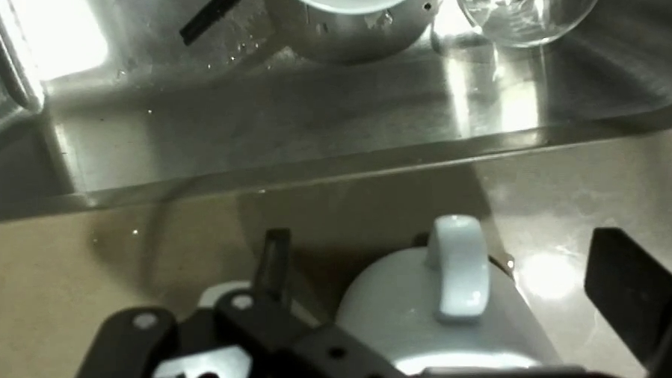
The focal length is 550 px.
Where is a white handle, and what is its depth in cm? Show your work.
Position in the image: (458, 243)
Endpoints: (457, 215), (457, 318)
Size in pixels = 318 - 215 = 103 px
True size ~ 3.3 cm
Distance from the camera = focal length * true size / size in pixels = 550 * 3.3 / 103 = 17.6 cm
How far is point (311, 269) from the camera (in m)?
0.224
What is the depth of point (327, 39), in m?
0.365
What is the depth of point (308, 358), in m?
0.090
